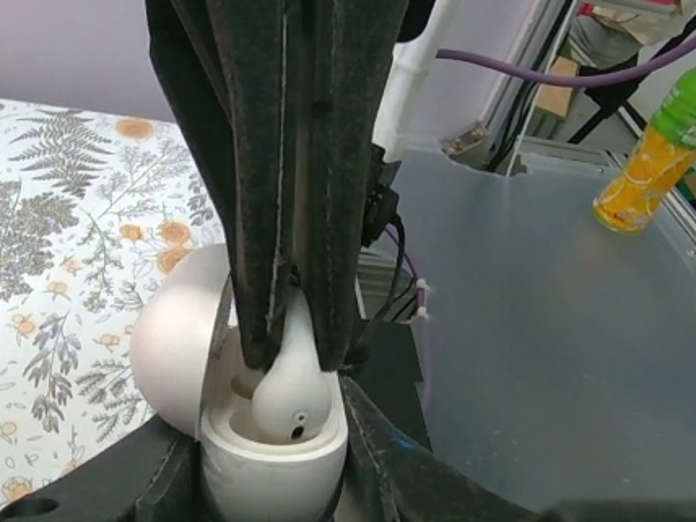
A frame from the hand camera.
Q1. Any white earbud in view? Answer yes or no.
A1. yes

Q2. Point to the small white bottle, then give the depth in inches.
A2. I can't see the small white bottle here.

